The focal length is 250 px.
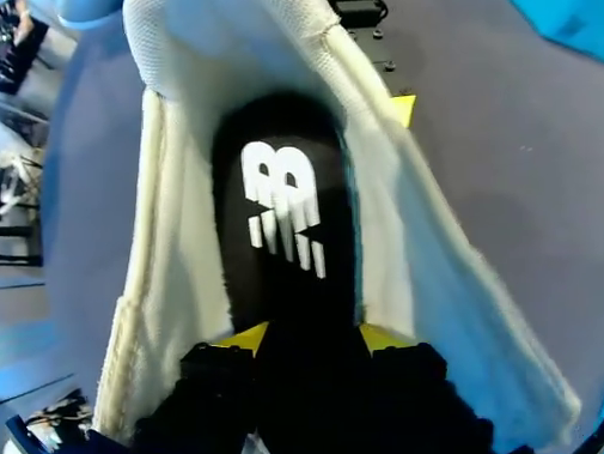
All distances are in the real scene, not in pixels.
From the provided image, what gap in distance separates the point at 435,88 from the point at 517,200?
0.092 meters

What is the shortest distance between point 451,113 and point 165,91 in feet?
0.514

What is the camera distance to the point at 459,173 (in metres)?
0.127

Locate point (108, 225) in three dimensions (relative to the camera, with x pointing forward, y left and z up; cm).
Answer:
(16.1, 15.9, 0.2)

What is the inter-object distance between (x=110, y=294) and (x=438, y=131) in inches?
10.53

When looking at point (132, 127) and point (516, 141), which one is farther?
point (132, 127)

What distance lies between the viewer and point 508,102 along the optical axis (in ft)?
0.401

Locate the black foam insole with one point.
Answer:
(279, 213)

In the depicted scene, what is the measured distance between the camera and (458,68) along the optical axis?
130 millimetres

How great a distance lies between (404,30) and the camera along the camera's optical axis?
13.7 centimetres

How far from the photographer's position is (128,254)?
0.156 m

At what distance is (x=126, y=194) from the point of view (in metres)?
0.159

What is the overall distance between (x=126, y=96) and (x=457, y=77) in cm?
27.7

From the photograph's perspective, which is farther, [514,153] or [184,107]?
[514,153]

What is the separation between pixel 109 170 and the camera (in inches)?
6.49

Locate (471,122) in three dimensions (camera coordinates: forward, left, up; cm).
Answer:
(12.7, -11.0, 6.9)

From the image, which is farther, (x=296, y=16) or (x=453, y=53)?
(x=453, y=53)

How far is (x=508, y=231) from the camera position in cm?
11.9
